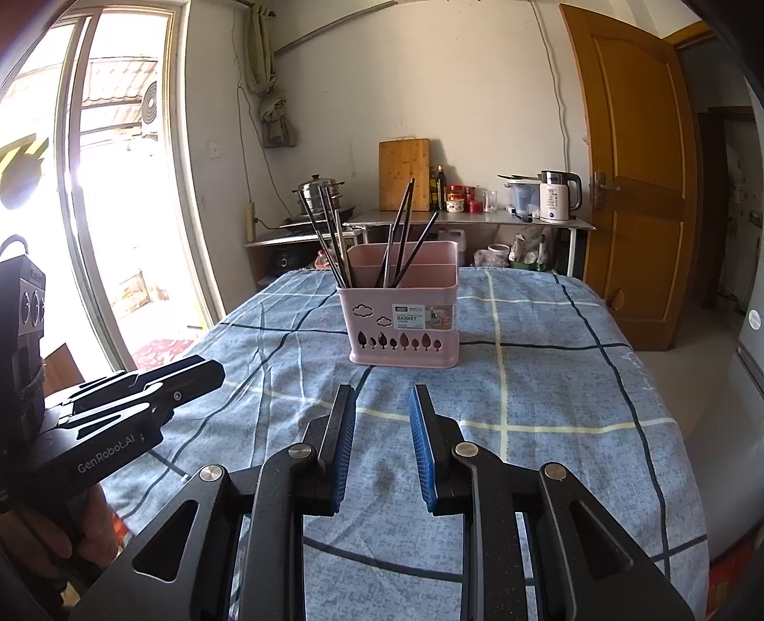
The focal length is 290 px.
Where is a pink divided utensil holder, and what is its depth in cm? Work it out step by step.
Location: (404, 326)
Endpoints: (342, 305), (455, 304)
Span in pixels = sqrt((455 - 342)**2 + (305 - 304)**2) = 113 px
Actual span ~ 13.8 cm
Distance from the camera = focal length * actual span / span in pixels = 290 * 13.8 / 113 = 35.4 cm
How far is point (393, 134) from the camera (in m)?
1.501
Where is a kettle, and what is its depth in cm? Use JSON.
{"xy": [555, 192], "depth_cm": 101.9}
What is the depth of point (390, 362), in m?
0.385
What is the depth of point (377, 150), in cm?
157.4
